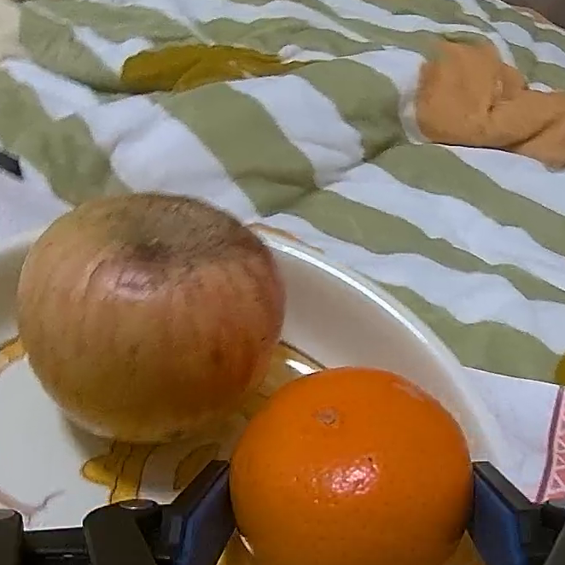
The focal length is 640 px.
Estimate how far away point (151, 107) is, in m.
0.524
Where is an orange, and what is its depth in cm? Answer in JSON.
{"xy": [348, 481], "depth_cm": 11.4}
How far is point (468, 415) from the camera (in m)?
0.175
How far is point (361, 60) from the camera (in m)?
0.639
